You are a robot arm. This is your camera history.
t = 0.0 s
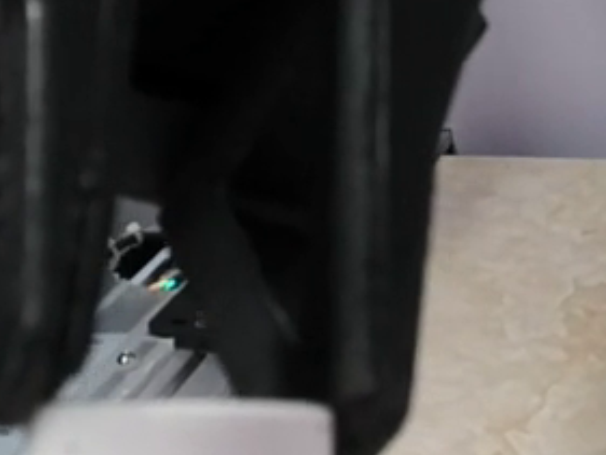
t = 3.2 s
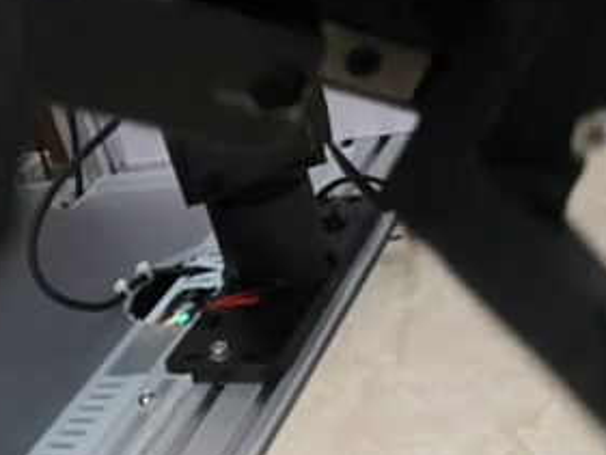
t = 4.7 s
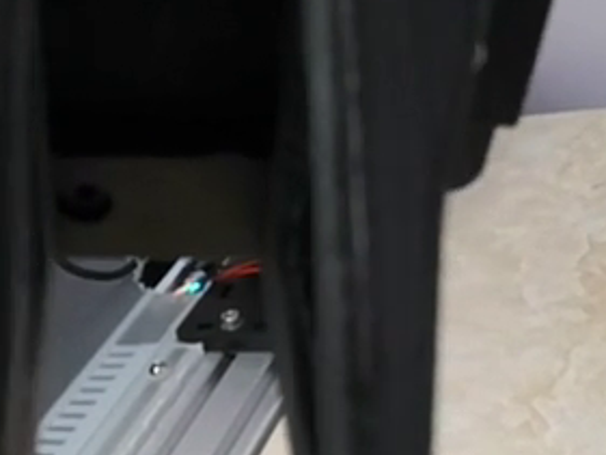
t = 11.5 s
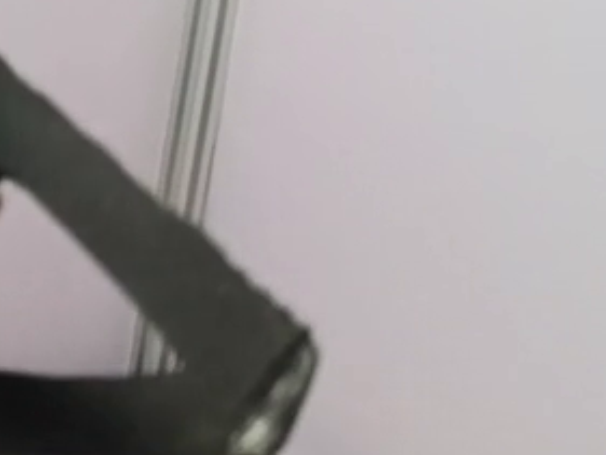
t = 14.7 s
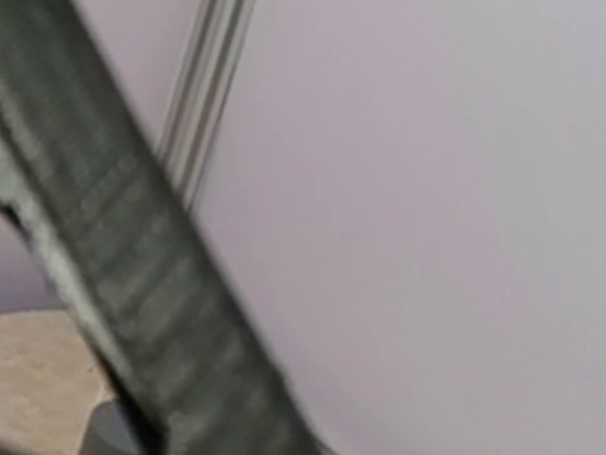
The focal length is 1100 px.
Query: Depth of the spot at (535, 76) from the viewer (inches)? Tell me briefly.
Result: It's about 28.0 in away.
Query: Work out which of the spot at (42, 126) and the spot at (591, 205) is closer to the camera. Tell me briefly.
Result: I'd say the spot at (42, 126).
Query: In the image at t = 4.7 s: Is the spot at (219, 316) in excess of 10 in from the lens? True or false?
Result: True.
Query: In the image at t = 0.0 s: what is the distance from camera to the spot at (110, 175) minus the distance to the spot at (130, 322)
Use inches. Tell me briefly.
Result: Around -19.6 in, I think.
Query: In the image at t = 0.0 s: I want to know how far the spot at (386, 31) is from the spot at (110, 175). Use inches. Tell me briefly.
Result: That's roughly 1.5 in.
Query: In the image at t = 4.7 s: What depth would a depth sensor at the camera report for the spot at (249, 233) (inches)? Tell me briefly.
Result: It's roughly 6.1 in from the lens.
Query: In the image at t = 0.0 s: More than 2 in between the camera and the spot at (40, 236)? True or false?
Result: True.
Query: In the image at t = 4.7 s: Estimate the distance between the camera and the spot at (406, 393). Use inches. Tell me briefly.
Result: It's 3.4 in away.
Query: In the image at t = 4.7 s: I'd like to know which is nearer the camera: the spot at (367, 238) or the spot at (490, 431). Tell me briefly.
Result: The spot at (367, 238) is closer to the camera.
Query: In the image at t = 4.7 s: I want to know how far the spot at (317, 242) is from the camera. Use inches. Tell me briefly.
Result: It's roughly 3.6 in from the lens.
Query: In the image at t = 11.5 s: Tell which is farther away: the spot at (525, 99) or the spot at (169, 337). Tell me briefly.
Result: It's the spot at (525, 99).
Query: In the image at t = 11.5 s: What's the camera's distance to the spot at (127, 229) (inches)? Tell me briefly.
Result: The depth is 5.1 in.
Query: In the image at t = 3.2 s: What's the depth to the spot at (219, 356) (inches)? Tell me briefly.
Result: The depth is 22.7 in.
